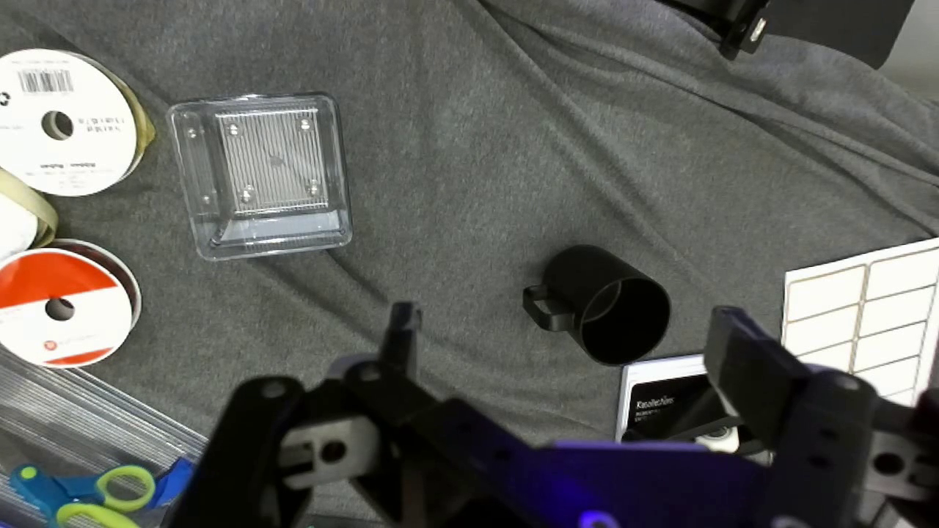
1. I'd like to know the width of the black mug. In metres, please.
About 0.084 m.
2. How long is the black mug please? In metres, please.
About 0.126 m.
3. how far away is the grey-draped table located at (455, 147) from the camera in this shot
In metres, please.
About 0.472 m.
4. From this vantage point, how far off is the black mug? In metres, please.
About 0.466 m.
